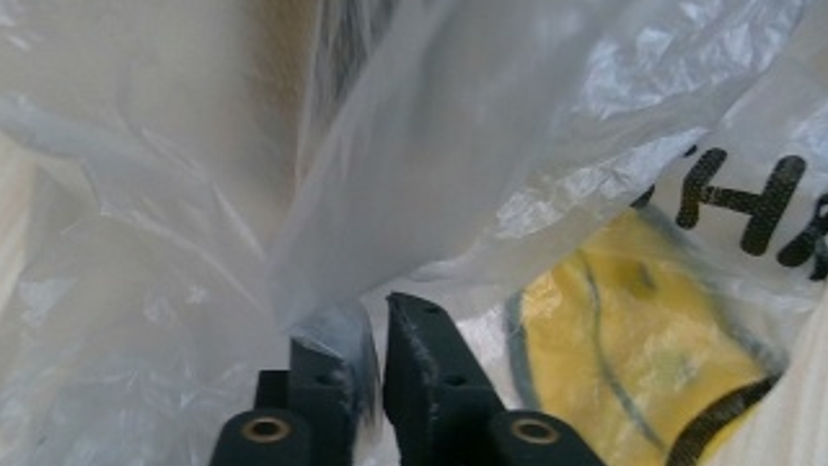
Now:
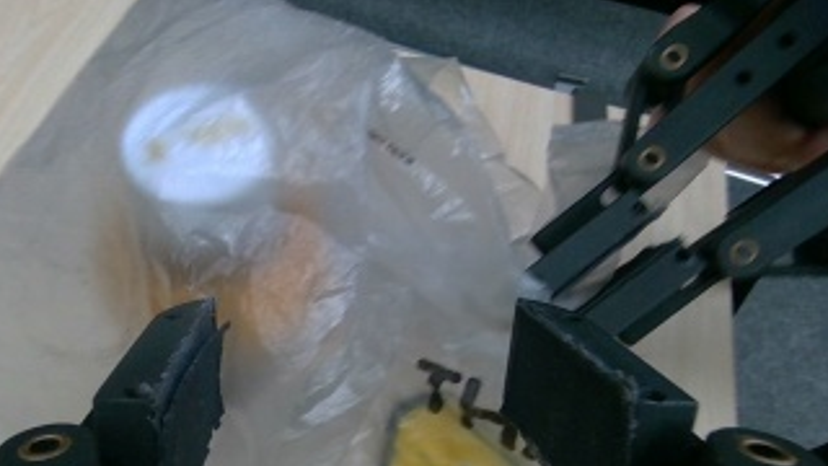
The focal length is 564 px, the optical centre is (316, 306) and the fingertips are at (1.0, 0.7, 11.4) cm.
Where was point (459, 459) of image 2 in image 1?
[628, 249]
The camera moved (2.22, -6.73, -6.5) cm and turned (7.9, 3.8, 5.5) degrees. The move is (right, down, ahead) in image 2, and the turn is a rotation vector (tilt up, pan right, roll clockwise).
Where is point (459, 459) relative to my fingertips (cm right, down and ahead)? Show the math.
Same point in image 1: (628, 249)
Lens distortion: small
With the camera's turn undone = (628, 249) rotated by (-7.9, -3.8, -5.5) degrees = (576, 301)
Parallax in y = 301 − 459 = -158 px
Pixels from centre = 301 − 306 = -5 px
Depth = (focal length × move down − pixels from centre × move ahead) / parallax = (564 × (-6.73) − (-5) × (-6.5)) / (-158) = (-3795.72 − 32.5) / (-158) = -3828.22 / (-158) = 24.2 cm
Right of the camera = (x − centre x) × depth / focal length = (459 − 316) × 24.2 / 564 = 6.1 cm
Down from the camera = (y − centre y) × depth / focal length = (459 − 306) × 24.2 / 564 = 6.6 cm
From the fingertips = (right, down, depth) − fingertips = (6.1, 6.6, 24.2) − (1.0, 0.7, 11.4) = (5.1, 5.9, 12.8) cm
Is that point where the fingertips would close? no
